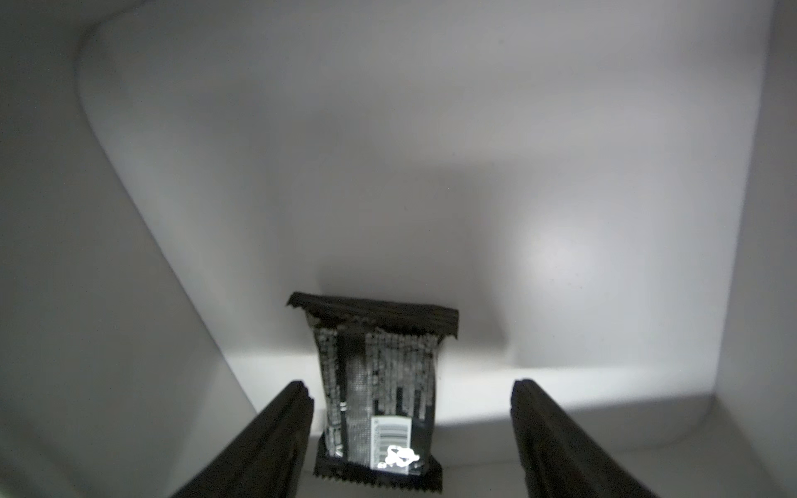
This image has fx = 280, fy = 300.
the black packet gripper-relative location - Left 8mm; up 19mm; forward 7mm.
